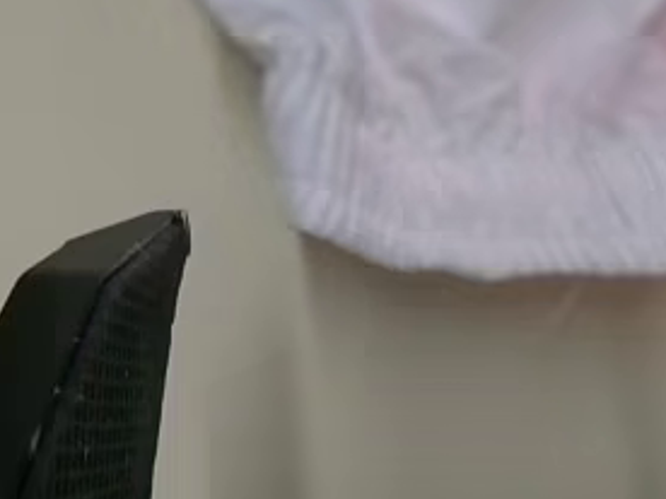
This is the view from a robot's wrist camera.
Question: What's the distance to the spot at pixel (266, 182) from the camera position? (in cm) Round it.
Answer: Somewhere near 16 centimeters.

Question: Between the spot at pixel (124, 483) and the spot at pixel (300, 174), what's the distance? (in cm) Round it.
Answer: Estimated: 9 centimeters.

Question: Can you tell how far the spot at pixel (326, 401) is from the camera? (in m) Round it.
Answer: Estimated at 0.16 meters.

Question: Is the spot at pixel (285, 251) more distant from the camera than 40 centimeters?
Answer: no

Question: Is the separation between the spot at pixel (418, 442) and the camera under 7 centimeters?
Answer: no

